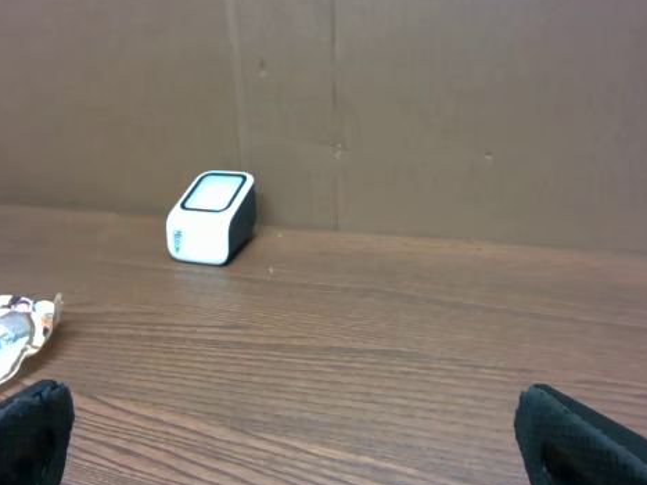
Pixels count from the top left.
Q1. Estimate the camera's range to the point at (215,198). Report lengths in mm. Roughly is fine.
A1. 583

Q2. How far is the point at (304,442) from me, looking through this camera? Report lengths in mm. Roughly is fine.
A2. 318

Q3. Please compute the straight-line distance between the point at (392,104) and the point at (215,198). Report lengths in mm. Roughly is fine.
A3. 258

